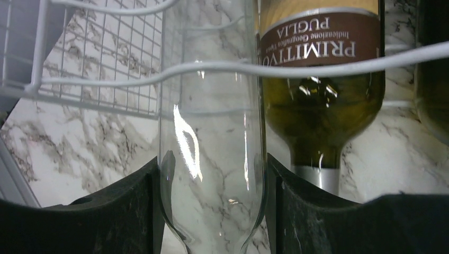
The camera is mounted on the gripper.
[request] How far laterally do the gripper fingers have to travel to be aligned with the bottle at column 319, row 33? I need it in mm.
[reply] 52 millimeters to the right
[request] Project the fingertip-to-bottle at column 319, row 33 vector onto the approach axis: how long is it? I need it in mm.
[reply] approximately 29 millimeters
